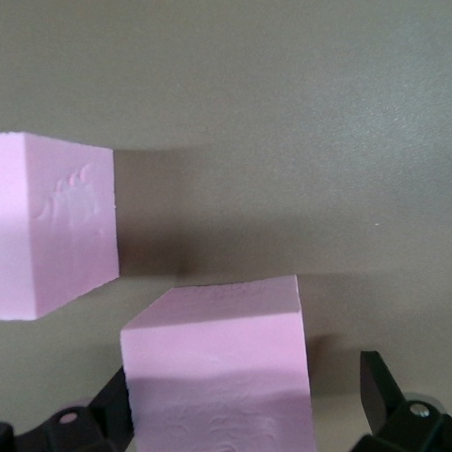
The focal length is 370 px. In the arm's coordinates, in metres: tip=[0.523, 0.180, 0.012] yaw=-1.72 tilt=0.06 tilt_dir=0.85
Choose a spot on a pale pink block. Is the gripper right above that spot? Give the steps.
Pale pink block: pixel (216, 360)
Where the gripper would land: (256, 360)
Error right in the image ≈ -0.007 m
Error up in the image ≈ 0.020 m
Image right, in the arm's axes = (cos(yaw), sin(yaw)) = (cos(-1.72), sin(-1.72)) = (-0.149, -0.989)
Image up, in the arm's axes = (-sin(yaw), cos(yaw)) = (0.989, -0.149)
Move = error right · image right + error up · image up = -0.007 · (-0.149, -0.989) + 0.020 · (0.989, -0.149) = (0.021, 0.004) m
Target = tip + move = (0.523, 0.180) + (0.021, 0.004) = (0.544, 0.184) m
Distance to move = √(0.021² + 0.004²) = 0.021 m
Lined up (within 0.02 m)? 0.021 ≥ 0.02, so no
